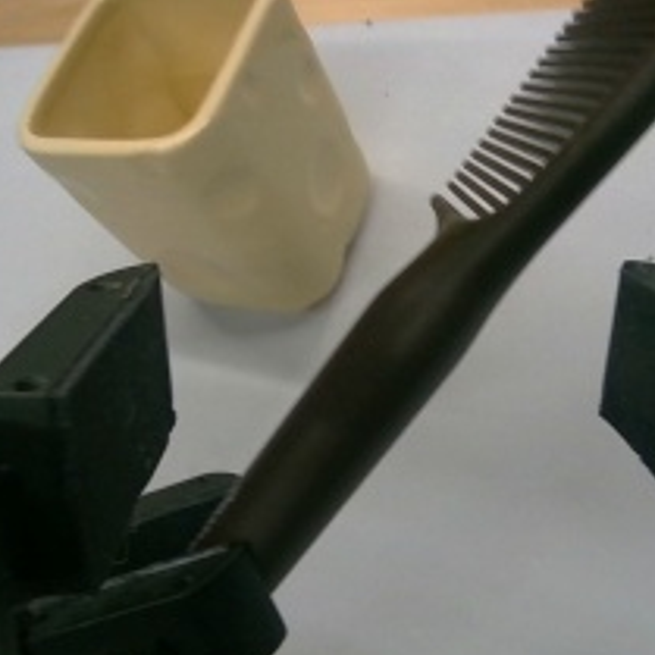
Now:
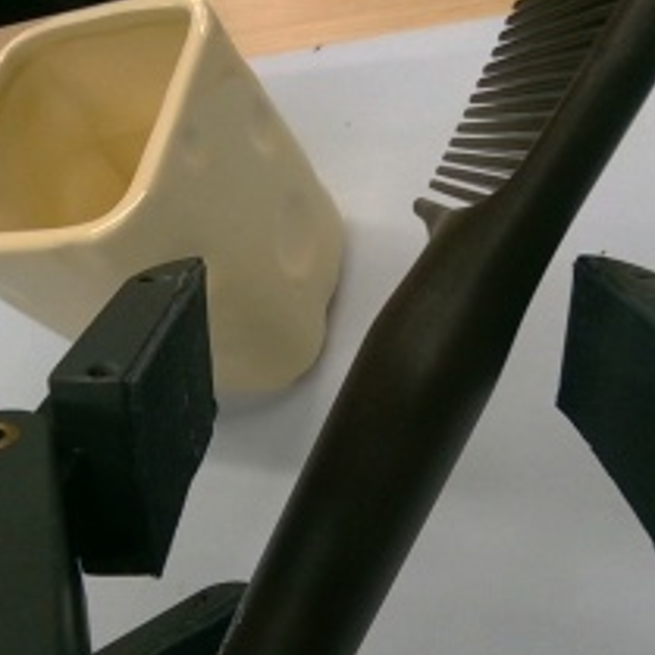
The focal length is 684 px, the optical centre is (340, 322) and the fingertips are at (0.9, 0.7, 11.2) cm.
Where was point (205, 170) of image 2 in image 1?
[258, 108]
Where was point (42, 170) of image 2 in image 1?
[122, 94]
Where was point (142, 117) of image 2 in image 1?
[209, 62]
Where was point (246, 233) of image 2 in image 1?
[285, 167]
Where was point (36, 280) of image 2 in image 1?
[110, 182]
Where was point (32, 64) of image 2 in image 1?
[124, 6]
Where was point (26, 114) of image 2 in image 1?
[114, 47]
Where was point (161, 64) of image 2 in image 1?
[231, 18]
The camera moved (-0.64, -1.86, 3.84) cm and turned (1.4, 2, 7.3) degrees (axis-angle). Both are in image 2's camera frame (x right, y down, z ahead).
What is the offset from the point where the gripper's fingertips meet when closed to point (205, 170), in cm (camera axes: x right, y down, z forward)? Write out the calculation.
In image 1: (258, 108)
Lens distortion: small
Corrected for the turn = (258, 108) rotated by (-1.4, -2, -7.3) degrees = (209, 139)
Disparity in y = 139 − 170 = -31 px
Pixels from centre = 139 − 322 = -183 px
Depth = (focal length × move down − pixels from centre × move ahead) / disparity = (684 × (-1.86) − (-183) × 3.84) / (-31) = (-1272.24 − (-702.72)) / (-31) = -569.52 / (-31) = 18.4 cm
Right of the camera = (x − centre x) × depth / focal length = (205 − 340) × 18.4 / 684 = -3.6 cm
Down from the camera = (y − centre y) × depth / focal length = (170 − 322) × 18.4 / 684 = -4.1 cm
From the fingertips = (right, down, depth) − fingertips = (-3.6, -4.1, 18.4) − (0.9, 0.7, 11.2) = (-4.5, -4.8, 7.2) cm
Between the fingers? no
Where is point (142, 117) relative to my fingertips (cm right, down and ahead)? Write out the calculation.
In image 1: (209, 62)
Lens distortion: small
Corrected for the turn = (209, 62) rotated by (-1.4, -2, -7.3) degrees = (154, 99)
Disparity in y = 99 − 117 = -18 px
Pixels from centre = 99 − 322 = -223 px
Depth = (focal length × move down − pixels from centre × move ahead) / disparity = (684 × (-1.86) − (-223) × 3.84) / (-18) = (-1272.24 − (-856.32)) / (-18) = -415.92 / (-18) = 23.1 cm
Right of the camera = (x − centre x) × depth / focal length = (142 − 340) × 23.1 / 684 = -6.7 cm
Down from the camera = (y − centre y) × depth / focal length = (117 − 322) × 23.1 / 684 = -6.9 cm
From the fingertips = (right, down, depth) − fingertips = (-6.7, -6.9, 23.1) − (0.9, 0.7, 11.2) = (-7.6, -7.6, 11.9) cm
Between the fingers? no
